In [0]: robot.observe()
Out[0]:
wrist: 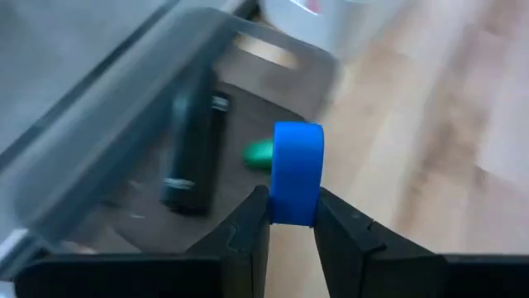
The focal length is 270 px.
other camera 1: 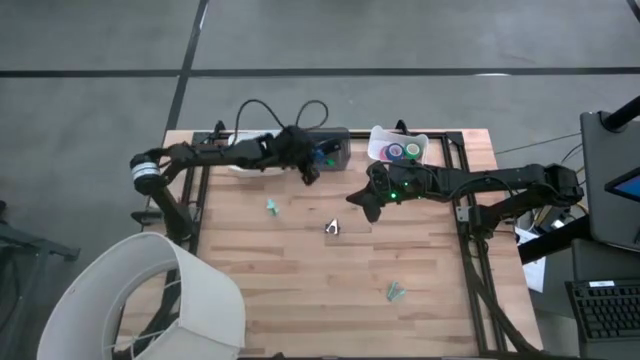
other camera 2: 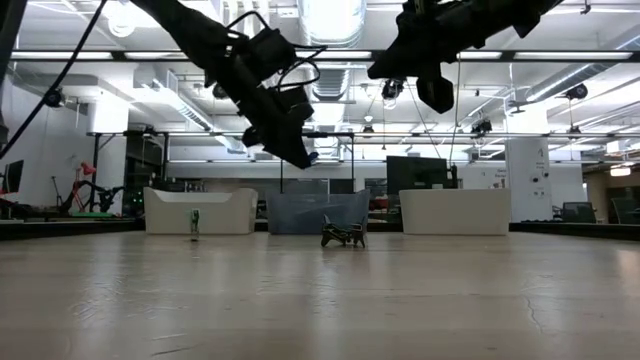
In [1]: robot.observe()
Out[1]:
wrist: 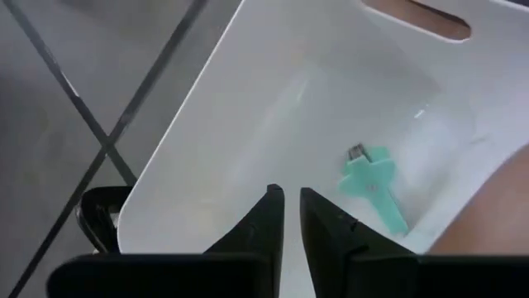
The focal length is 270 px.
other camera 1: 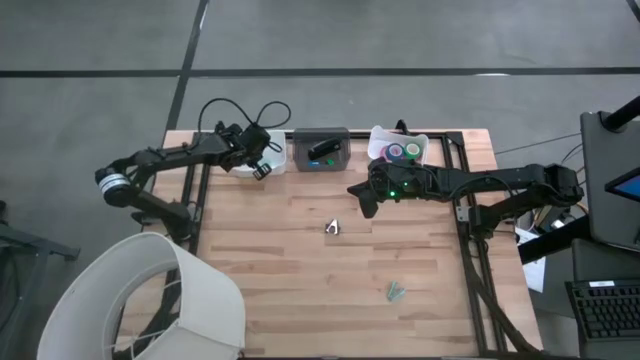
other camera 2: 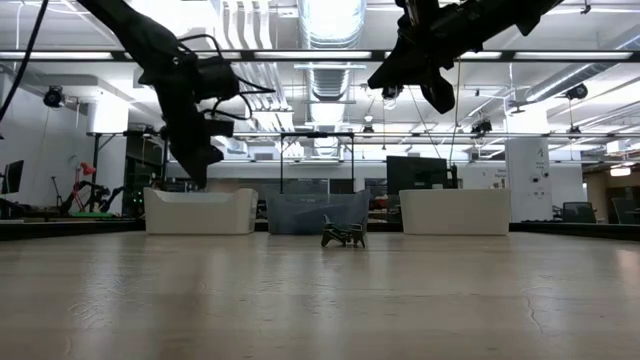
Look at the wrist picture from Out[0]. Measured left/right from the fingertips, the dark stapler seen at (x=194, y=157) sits 0.07 m to the left.
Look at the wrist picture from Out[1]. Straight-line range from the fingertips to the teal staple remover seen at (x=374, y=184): 0.11 m.
